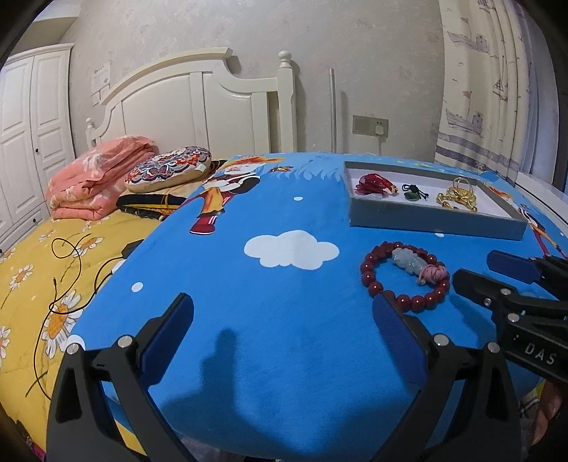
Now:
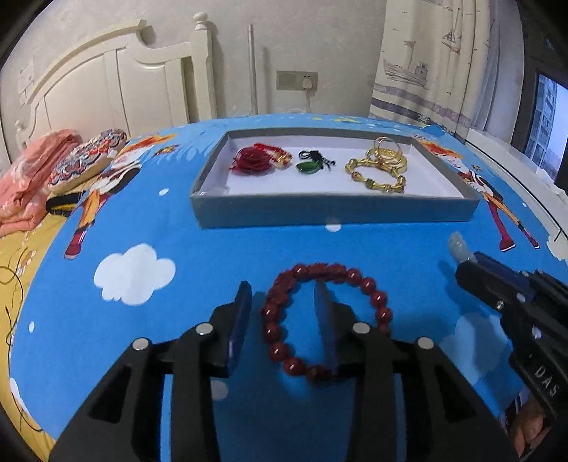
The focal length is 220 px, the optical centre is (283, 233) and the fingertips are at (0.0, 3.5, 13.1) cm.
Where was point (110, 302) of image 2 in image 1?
[276, 268]
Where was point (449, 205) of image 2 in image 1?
[508, 225]
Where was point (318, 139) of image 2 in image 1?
[413, 177]
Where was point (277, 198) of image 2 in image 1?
[409, 208]
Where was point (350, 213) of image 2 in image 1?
[450, 225]
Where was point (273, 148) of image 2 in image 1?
[383, 179]
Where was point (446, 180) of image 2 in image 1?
[504, 212]
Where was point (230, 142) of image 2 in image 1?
[346, 170]
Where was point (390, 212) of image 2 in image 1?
[472, 227]
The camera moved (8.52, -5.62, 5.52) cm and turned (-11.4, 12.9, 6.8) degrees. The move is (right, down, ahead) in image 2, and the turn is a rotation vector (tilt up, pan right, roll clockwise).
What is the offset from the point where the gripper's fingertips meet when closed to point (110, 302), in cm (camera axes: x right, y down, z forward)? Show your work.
In image 1: (276, 268)
Lens distortion: too large to triangulate
Depth by eye ≈ 12.3 cm
Right of the camera ≈ -13.2 cm
Down from the camera ≈ 5.3 cm
From the fingertips = (right, down, depth) - fingertips = (-13.2, 5.3, 12.3) - (0.0, 3.5, 13.1) = (-13.2, 1.8, -0.8) cm
If I closed now, would that point be between the fingertips? no
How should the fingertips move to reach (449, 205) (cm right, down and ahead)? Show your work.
In image 1: (508, 225)
Lens distortion: too large to triangulate
Depth by eye ≈ 16.7 cm
Right of the camera ≈ 16.2 cm
Down from the camera ≈ -2.8 cm
From the fingertips = (right, down, depth) - fingertips = (16.2, -2.8, 16.7) - (0.0, 3.5, 13.1) = (16.2, -6.3, 3.6) cm
If I closed now, would that point be between the fingertips? no
